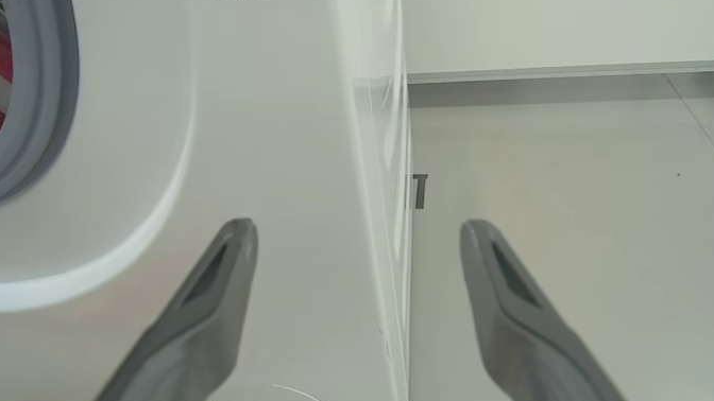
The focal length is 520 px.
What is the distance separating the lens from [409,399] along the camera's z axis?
481 millimetres

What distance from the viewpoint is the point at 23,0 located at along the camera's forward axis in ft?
0.688

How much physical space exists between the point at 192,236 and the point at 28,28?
124 millimetres

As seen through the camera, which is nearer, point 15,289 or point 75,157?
point 75,157

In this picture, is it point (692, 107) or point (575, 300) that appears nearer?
point (575, 300)

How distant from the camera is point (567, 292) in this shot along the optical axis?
1.846 ft

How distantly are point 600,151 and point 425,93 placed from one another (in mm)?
302

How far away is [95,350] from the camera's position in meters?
0.358

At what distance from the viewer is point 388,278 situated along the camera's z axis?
320 mm

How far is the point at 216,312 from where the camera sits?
76 mm

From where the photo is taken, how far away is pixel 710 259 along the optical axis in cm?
57.7

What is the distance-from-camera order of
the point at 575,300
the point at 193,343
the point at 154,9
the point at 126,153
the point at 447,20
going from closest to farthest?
1. the point at 193,343
2. the point at 154,9
3. the point at 126,153
4. the point at 575,300
5. the point at 447,20

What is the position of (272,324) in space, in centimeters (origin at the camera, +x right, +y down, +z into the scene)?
(-5.2, 7.6, 31.9)

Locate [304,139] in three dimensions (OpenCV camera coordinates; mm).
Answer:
(-23, -27, 228)

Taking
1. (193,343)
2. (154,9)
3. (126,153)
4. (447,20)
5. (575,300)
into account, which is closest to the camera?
(193,343)

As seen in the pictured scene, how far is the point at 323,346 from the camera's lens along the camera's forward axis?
0.333 metres

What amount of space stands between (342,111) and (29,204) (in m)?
0.204

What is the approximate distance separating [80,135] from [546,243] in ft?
1.697

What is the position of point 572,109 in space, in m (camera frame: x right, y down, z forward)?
(0.338, -0.143, 0.829)

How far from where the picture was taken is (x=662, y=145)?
740mm

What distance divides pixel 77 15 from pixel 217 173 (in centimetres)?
9.1

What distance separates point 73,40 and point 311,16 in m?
0.114

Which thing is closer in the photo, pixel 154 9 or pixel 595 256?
pixel 154 9
